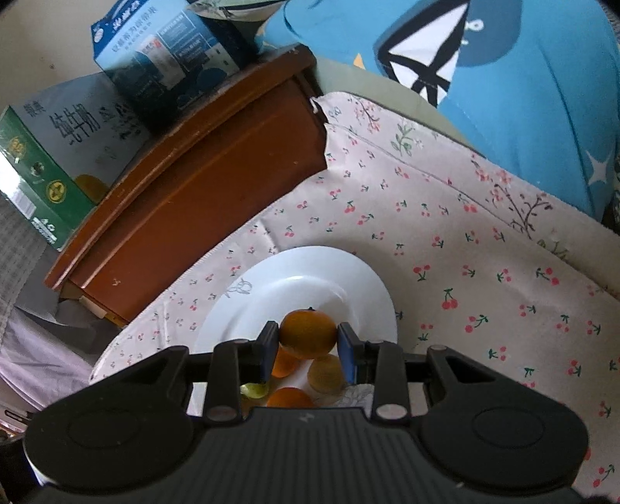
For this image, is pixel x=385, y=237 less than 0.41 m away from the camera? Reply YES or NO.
YES
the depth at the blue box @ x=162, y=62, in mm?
385 mm
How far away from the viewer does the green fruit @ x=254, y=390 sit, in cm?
20.8 cm
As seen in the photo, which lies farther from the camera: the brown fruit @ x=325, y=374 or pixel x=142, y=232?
pixel x=142, y=232
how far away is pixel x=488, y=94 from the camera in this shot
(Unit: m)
0.105 m
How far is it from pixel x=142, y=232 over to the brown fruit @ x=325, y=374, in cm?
30.3 cm
